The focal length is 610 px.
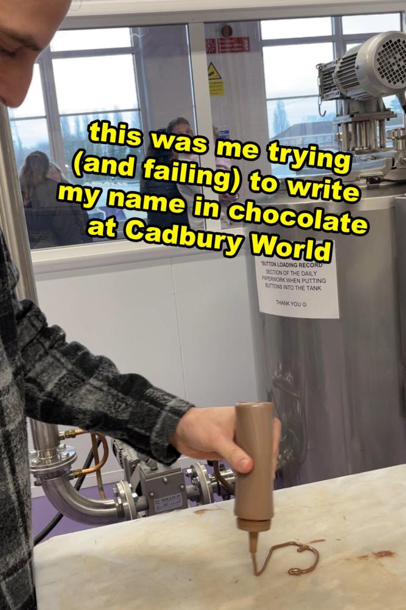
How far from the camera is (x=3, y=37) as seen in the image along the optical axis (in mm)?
565

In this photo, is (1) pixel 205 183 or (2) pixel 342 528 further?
(1) pixel 205 183

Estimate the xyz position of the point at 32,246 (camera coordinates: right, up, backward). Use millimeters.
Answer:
(-736, 254, -2639)

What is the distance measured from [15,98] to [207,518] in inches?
28.5

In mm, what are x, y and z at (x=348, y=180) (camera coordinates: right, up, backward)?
(402, 343, -1680)

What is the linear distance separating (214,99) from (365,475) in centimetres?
208

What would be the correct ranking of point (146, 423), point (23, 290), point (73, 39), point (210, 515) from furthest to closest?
1. point (73, 39)
2. point (23, 290)
3. point (210, 515)
4. point (146, 423)

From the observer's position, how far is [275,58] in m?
2.81

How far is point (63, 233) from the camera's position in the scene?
2686 mm

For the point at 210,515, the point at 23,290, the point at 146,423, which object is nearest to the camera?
the point at 146,423

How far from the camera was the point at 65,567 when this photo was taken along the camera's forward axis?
0.93 meters

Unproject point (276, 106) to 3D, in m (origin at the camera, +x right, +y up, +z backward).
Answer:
(0.35, 0.93, -2.85)

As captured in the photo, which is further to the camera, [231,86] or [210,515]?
[231,86]

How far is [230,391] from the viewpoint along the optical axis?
2.89 meters

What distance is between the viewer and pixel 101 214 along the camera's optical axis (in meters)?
2.74

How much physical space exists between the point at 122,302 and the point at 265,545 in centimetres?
184

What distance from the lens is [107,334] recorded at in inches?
106

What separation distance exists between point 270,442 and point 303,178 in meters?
1.15

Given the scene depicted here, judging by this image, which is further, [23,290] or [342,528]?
[23,290]

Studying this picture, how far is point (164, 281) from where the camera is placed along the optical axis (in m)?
2.72

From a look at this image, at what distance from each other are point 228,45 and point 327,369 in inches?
67.4

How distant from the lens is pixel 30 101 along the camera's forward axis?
257 cm

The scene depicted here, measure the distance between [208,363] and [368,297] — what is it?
1288 mm
